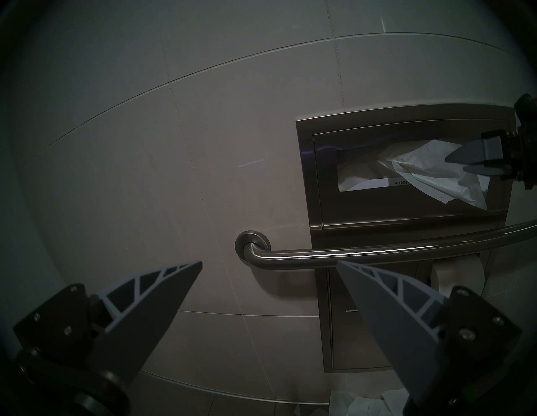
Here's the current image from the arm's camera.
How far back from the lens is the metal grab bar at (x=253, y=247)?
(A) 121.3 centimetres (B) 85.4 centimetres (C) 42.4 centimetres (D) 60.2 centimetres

C

